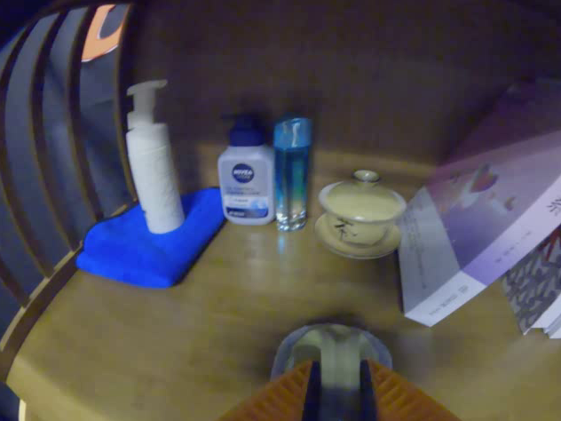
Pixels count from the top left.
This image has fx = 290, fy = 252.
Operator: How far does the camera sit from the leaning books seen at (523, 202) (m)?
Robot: 0.13 m
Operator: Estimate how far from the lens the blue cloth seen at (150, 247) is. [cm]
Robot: 26 cm
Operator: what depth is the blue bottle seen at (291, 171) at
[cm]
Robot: 28 cm
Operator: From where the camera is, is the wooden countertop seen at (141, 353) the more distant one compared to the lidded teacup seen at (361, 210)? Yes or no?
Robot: no
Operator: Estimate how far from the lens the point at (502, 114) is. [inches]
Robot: 8 in
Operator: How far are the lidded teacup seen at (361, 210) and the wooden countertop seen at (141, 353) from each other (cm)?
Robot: 22 cm
